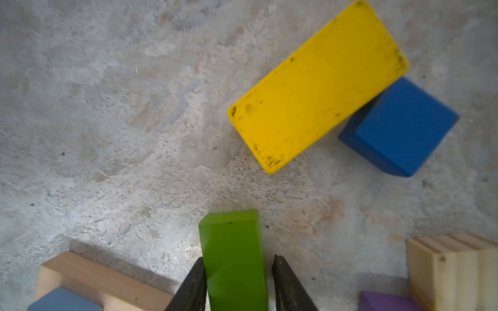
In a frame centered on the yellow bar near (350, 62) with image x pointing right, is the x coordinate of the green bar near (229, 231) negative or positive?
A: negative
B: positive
A

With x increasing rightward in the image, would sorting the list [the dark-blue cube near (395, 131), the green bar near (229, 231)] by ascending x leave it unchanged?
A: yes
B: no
B

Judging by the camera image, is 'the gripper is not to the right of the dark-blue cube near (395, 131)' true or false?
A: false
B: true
B

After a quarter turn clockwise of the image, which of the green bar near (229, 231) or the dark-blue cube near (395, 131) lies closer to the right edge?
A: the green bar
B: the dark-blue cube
B

